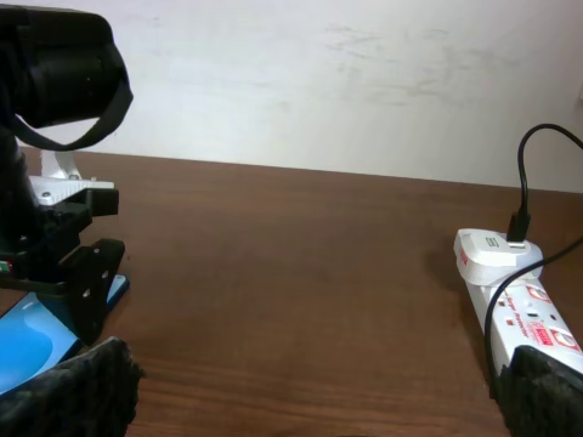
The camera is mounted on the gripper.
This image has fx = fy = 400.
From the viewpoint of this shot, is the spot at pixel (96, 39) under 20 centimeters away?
no
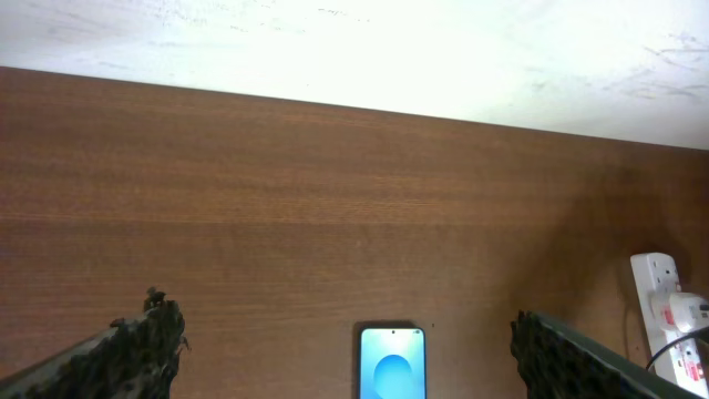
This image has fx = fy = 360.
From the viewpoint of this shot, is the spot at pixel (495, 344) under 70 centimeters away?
yes
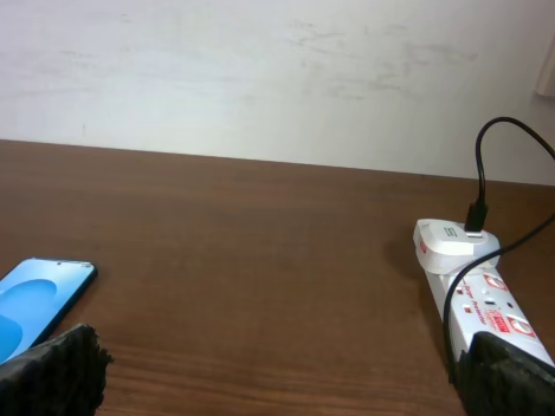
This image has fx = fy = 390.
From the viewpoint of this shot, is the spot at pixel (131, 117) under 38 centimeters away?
no
